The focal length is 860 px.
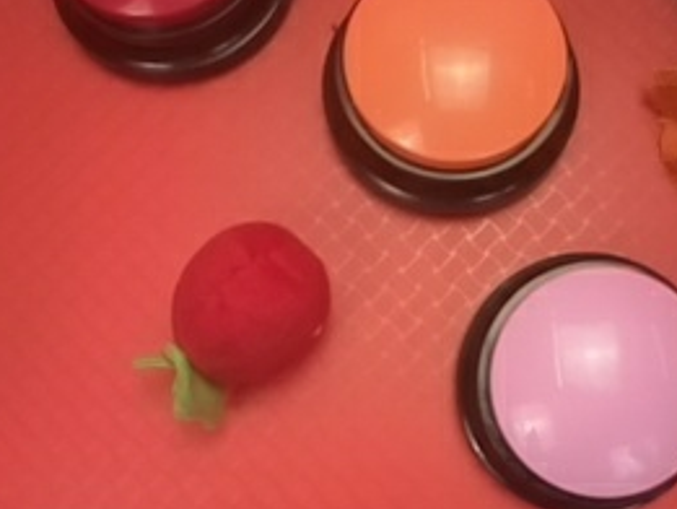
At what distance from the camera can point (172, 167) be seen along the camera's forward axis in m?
0.31

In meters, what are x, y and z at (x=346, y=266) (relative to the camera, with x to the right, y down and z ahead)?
(0.002, 0.004, 0.298)

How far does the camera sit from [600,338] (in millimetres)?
253

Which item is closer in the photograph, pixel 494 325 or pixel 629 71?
pixel 494 325

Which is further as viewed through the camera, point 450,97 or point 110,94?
point 110,94

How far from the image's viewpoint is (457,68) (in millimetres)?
273

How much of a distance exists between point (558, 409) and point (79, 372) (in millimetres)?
162

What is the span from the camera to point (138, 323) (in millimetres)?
300

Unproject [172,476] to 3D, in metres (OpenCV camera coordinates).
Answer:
(-0.057, 0.074, 0.288)

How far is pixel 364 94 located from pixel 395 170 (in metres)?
0.03

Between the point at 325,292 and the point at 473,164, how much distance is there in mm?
61

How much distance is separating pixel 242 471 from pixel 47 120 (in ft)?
0.47

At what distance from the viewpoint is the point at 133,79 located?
0.32m

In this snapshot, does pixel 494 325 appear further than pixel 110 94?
No

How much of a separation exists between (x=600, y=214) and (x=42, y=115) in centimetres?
20.0

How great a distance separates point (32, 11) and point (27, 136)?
4.7cm

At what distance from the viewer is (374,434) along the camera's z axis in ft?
0.94

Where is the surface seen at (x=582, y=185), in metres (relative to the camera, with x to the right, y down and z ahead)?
(0.084, -0.025, 0.298)

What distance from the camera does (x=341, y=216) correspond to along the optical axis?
0.30 metres

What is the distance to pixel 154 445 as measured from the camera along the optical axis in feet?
0.95

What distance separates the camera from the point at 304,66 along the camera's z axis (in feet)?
1.03
